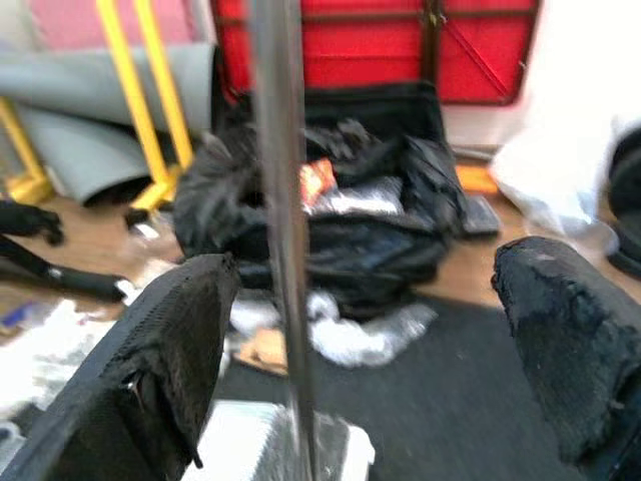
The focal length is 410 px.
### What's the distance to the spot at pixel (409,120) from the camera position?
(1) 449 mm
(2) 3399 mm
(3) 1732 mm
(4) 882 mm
4

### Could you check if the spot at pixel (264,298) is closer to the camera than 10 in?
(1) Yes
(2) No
2

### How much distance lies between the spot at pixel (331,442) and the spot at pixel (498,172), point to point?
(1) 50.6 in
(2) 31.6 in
2

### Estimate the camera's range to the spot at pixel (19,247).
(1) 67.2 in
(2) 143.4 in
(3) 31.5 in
3

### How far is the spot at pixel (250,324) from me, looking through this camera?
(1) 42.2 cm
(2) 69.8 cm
2

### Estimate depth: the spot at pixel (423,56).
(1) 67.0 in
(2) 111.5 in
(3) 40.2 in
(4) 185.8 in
3

